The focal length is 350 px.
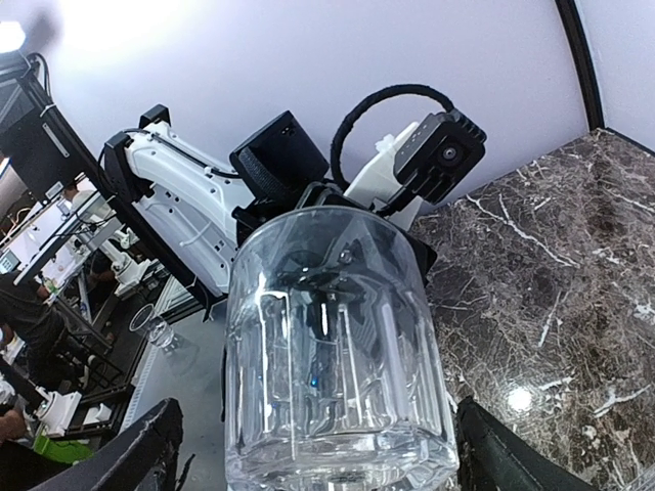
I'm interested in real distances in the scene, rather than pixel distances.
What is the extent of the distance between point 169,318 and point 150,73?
0.662 meters

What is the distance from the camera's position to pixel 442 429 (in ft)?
0.257

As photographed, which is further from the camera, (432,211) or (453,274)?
(432,211)

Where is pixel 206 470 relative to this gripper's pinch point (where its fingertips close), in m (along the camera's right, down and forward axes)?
(-0.174, 0.296, 0.358)

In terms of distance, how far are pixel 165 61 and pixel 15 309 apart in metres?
2.626

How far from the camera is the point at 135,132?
14.62 inches

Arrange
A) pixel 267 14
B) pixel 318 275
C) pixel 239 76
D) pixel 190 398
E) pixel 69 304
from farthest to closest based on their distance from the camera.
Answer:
pixel 69 304 > pixel 190 398 > pixel 239 76 > pixel 267 14 > pixel 318 275

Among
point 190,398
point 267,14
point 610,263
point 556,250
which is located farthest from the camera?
point 190,398

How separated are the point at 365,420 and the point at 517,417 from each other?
1.088 ft

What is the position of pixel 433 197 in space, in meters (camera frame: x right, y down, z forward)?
(0.069, -0.029, 0.201)

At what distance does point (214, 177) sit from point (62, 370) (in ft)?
9.933

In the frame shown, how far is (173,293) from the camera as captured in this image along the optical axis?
3.403 ft

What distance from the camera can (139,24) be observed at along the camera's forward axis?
0.492m

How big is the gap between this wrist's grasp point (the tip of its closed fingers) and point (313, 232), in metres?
0.061

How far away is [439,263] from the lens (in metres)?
0.545

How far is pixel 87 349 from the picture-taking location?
2.542 metres

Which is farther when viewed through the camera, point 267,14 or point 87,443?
point 87,443

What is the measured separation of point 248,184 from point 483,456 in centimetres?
27.3

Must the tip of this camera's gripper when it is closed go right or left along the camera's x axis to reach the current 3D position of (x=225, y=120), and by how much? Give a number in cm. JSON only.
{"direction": "left", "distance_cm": 17.1}

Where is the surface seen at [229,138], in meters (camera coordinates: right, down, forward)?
(-0.165, -0.202, 0.623)

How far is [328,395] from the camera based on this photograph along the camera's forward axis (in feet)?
0.260

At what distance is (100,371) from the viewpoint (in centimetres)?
256.0

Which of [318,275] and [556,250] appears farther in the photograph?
[556,250]

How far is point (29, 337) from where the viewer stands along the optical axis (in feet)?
6.717

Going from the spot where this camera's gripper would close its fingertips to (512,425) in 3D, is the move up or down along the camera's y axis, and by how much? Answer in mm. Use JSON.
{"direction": "down", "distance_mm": 135}

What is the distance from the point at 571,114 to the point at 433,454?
797 millimetres

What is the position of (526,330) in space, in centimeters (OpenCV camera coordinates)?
(25.5, 10.3, 36.9)
